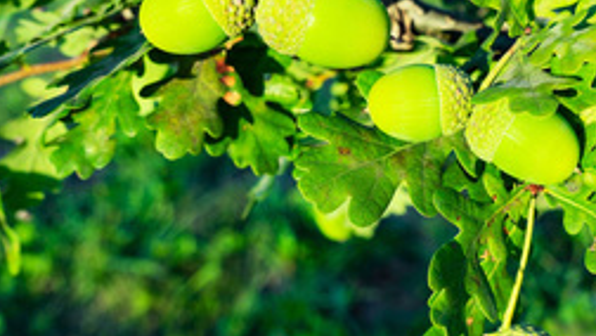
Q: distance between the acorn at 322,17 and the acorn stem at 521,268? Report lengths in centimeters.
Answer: Close to 7.0 cm.
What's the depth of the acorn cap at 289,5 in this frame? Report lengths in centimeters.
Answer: 19.5 cm from the camera.
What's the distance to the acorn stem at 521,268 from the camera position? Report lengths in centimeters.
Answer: It's roughly 21.2 cm from the lens.
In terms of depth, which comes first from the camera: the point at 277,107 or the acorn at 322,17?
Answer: It's the acorn at 322,17.
